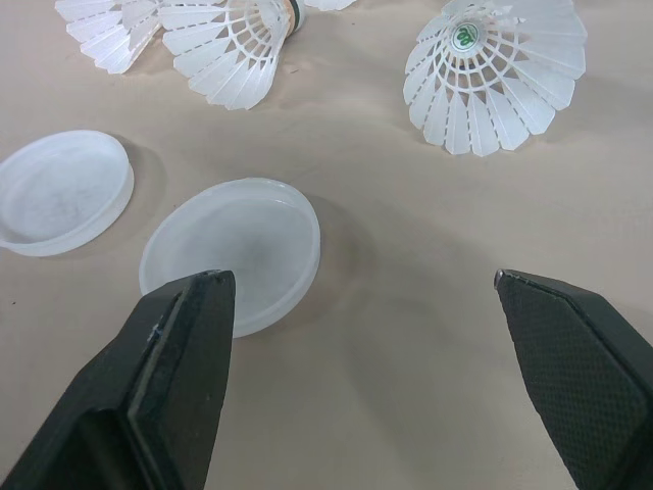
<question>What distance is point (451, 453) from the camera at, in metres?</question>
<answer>0.090 m</answer>
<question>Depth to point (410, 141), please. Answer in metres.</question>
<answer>0.161 m</answer>
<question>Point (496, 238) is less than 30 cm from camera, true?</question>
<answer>yes</answer>
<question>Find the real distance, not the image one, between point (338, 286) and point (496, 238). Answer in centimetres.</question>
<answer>5.5 cm</answer>
